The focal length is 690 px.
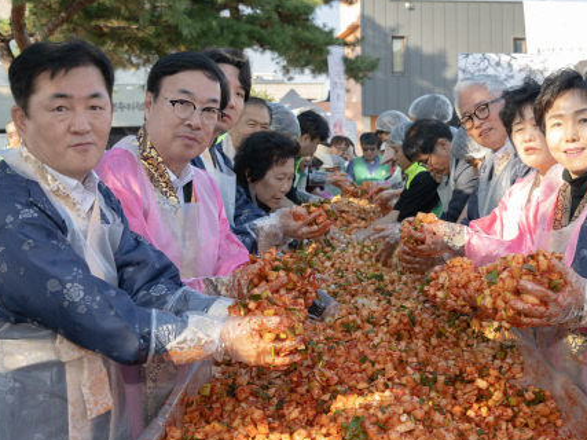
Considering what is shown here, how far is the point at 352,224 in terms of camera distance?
7.30 m

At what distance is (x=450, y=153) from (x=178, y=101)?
3149 millimetres

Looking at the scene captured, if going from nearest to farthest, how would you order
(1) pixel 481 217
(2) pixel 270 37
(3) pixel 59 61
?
(3) pixel 59 61 → (1) pixel 481 217 → (2) pixel 270 37

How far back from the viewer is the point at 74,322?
184 cm

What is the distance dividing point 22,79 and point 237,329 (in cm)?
92

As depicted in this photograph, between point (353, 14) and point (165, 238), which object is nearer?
point (165, 238)

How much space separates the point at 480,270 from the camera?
7.64 ft

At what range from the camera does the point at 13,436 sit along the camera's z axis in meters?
1.93

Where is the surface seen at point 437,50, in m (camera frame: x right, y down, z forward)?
(6.31, -7.44, 29.76)

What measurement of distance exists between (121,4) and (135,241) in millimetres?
8698

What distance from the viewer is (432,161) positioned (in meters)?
5.35

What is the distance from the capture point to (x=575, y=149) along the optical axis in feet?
8.47

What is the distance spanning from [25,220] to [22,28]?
28.5 feet

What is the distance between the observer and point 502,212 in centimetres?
344

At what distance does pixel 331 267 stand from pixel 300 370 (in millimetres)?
2295

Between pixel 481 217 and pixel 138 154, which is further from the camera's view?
pixel 481 217

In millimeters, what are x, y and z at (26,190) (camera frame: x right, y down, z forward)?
(-714, -80, 1969)

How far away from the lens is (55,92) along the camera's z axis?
202 centimetres

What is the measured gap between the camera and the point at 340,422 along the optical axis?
223 cm

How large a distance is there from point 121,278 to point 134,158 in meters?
0.64

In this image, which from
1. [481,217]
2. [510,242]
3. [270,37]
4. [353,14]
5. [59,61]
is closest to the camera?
[59,61]

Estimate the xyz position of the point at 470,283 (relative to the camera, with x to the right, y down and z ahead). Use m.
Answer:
(0.60, 0.22, 2.28)

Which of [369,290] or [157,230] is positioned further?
[369,290]
